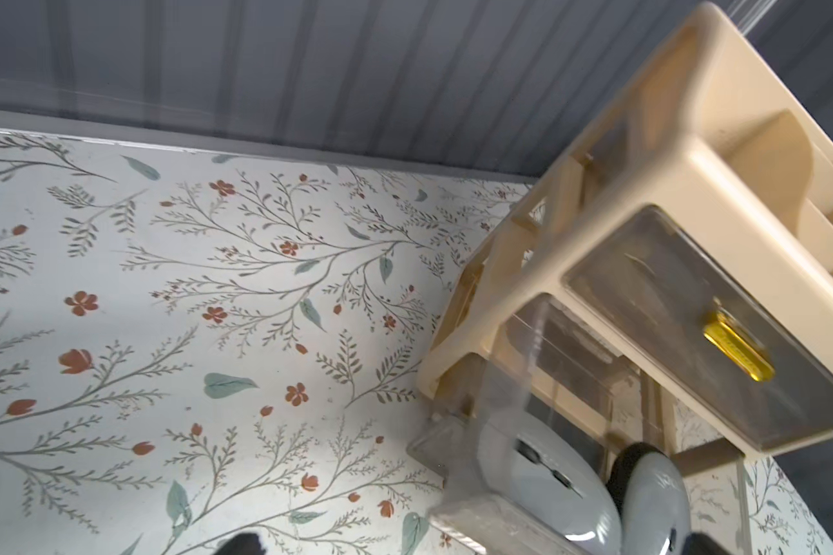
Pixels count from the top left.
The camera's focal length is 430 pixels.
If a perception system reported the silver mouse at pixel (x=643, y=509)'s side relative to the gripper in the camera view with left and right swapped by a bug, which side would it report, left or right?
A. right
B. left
B
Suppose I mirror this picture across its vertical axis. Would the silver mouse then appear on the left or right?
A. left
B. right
A
